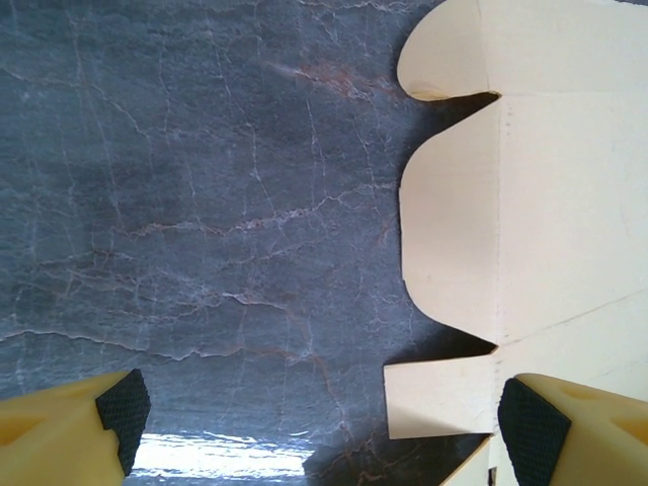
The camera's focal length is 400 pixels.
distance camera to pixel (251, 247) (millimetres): 138
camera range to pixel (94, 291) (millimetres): 119
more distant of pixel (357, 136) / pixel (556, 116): pixel (556, 116)
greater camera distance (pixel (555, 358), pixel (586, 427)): pixel (555, 358)
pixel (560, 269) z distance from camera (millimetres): 193
